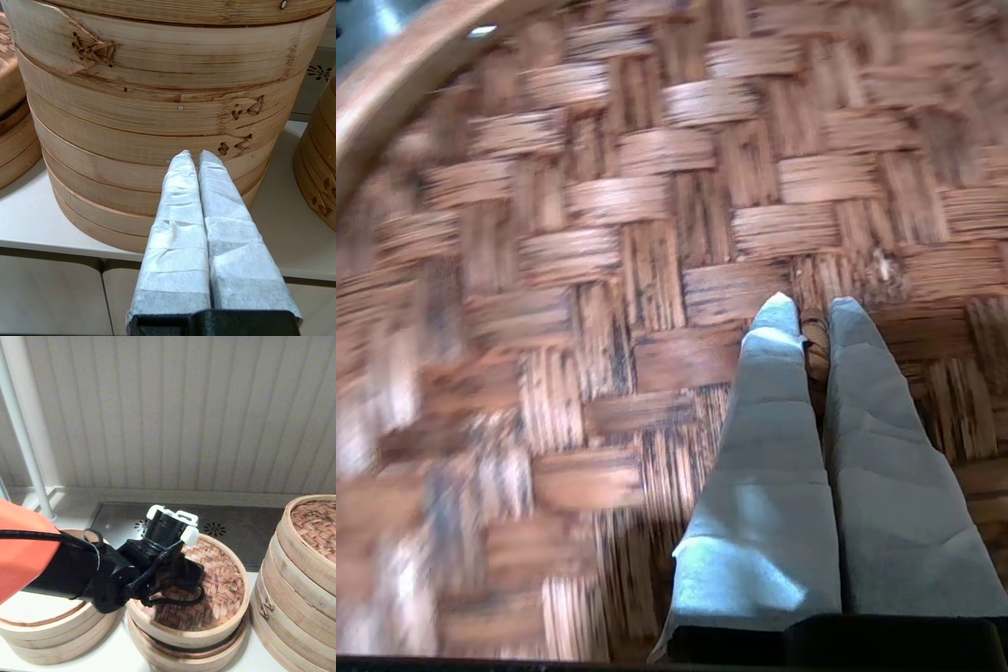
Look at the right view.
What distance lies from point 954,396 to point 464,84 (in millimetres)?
152

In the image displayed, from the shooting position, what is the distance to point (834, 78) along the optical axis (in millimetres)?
159

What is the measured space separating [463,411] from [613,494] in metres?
0.04

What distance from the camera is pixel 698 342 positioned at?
146mm

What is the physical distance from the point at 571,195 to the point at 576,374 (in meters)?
0.05

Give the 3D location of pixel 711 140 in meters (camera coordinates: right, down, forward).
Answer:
(0.011, -0.050, 0.158)

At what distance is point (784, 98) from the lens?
0.16 meters

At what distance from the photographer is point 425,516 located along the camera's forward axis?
0.14 m

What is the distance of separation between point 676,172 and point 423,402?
82mm

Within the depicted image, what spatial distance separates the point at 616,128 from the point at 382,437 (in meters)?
0.09

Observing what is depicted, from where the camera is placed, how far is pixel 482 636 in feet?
0.45

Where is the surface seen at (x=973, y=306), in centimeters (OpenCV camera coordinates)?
(7.6, -0.7, 14.5)

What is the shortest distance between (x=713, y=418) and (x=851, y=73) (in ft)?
0.33

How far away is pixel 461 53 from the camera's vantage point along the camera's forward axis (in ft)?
0.57

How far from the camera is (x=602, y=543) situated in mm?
138

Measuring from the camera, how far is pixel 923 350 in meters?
0.14

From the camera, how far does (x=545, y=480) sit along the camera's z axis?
14.2 centimetres

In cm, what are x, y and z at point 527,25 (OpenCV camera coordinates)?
(-3.9, -8.6, 17.7)
